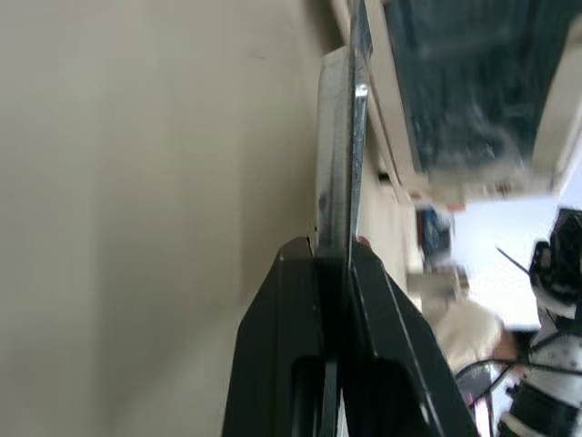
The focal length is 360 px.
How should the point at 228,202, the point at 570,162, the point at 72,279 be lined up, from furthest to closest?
the point at 570,162 > the point at 228,202 > the point at 72,279

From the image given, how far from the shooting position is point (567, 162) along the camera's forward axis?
0.310 meters

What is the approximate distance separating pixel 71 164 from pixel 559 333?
42.3 cm

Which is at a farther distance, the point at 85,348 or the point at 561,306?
the point at 561,306

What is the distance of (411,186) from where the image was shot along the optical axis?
0.398m

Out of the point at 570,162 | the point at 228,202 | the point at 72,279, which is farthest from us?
the point at 570,162

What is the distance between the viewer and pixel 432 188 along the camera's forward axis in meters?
0.394

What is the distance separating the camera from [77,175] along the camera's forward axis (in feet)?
0.252

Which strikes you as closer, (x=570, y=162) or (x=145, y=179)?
(x=145, y=179)

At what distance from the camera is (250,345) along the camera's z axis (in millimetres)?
61

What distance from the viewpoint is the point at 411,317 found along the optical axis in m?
0.063

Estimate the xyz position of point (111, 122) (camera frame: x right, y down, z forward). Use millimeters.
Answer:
(-43, -23, 85)

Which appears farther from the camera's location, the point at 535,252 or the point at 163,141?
the point at 535,252

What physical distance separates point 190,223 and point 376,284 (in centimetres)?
5.7

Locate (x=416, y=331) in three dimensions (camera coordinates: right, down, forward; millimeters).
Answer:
(22, 19, 61)

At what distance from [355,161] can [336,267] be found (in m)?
0.021

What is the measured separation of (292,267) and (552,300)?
362mm

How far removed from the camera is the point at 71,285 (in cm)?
7.4

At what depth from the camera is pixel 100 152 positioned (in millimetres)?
82

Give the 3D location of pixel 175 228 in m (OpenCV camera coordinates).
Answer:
(-0.031, 0.002, 0.097)

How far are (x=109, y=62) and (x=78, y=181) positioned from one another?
0.101 feet

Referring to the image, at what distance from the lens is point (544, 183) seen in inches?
13.14

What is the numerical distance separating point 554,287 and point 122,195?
38.0cm
